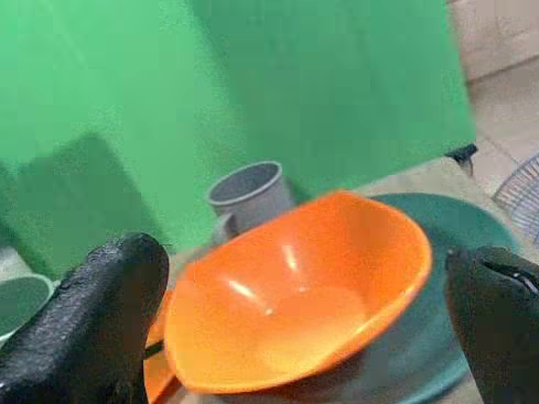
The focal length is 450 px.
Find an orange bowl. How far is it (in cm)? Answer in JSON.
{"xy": [290, 298], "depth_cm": 36.4}
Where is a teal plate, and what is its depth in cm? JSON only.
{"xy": [414, 362], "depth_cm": 26.2}
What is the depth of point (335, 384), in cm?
27.2
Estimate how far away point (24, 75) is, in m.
0.472
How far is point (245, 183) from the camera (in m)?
0.484
